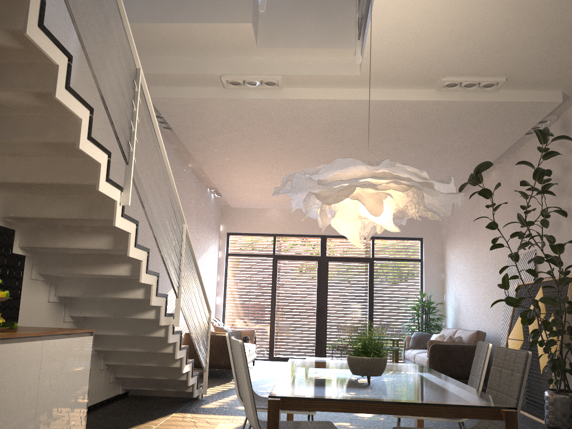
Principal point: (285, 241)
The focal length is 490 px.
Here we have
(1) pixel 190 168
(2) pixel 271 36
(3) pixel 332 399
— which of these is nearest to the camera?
(3) pixel 332 399

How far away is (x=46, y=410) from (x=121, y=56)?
2281 mm

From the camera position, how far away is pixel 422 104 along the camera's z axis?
5523 mm

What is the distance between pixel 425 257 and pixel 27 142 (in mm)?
9609

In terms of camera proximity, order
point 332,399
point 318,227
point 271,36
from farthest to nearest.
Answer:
1. point 318,227
2. point 271,36
3. point 332,399

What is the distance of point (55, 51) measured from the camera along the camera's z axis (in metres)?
2.50

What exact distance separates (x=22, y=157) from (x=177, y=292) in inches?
76.6

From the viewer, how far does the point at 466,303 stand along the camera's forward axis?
31.0 feet

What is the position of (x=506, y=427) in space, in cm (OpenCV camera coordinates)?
(87, 74, 196)

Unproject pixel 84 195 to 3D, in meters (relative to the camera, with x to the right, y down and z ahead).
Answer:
(-1.39, -0.32, 3.41)

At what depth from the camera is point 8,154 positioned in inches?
123

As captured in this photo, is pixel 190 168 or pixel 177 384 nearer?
pixel 177 384

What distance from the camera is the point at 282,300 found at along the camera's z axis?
37.5 ft

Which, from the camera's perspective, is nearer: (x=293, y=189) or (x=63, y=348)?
(x=293, y=189)

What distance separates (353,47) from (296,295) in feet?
23.6

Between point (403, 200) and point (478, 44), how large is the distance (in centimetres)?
248

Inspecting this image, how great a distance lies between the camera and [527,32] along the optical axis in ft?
14.1

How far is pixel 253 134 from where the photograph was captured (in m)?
6.63

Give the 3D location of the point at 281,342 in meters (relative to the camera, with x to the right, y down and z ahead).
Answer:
(-0.11, 2.29, 11.29)

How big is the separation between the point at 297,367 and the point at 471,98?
3789mm

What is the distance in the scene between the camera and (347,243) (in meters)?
11.5

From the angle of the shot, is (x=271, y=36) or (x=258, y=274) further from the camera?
(x=258, y=274)

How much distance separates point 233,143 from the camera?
276 inches
